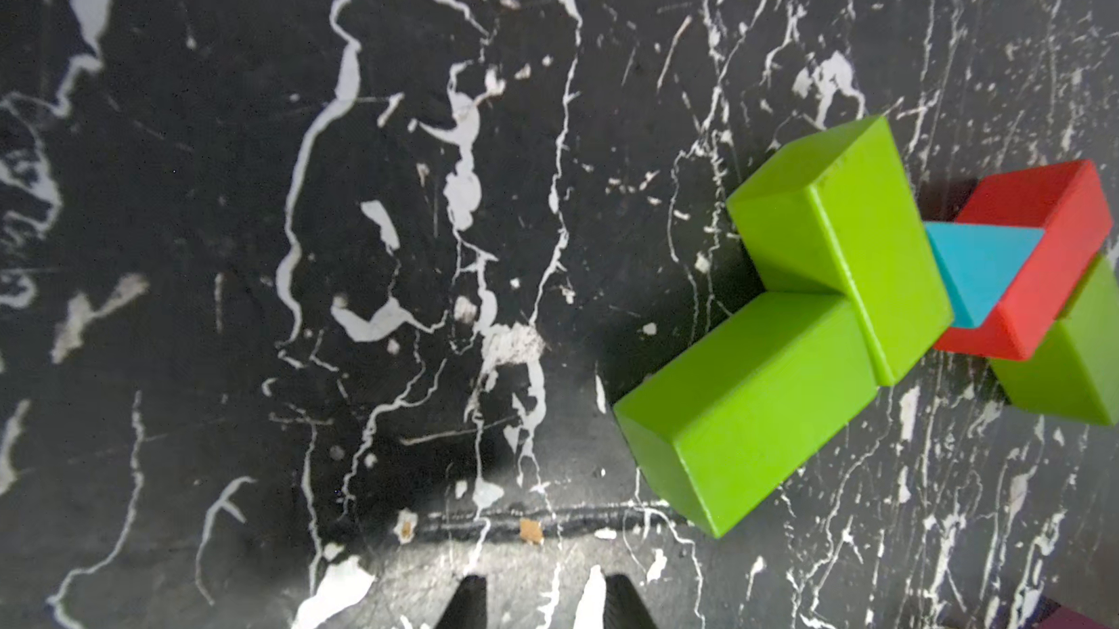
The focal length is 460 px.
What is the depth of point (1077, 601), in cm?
23.4
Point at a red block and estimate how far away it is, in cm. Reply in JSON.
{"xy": [1052, 198], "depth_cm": 14.3}
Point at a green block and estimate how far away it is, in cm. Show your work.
Pixel: (822, 210)
Edge pixels: (798, 140), (885, 385)
Apparent span = √((885 − 798)² + (385 − 140)²) = 260 px
Actual span ≈ 6.6 cm
Distance from the camera = focal length × actual span ÷ apparent span = 460 × 6.6 ÷ 260 = 11.7 cm
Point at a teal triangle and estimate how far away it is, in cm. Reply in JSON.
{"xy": [979, 252], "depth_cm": 12.8}
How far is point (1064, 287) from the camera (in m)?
0.143
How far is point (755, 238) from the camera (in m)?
0.129
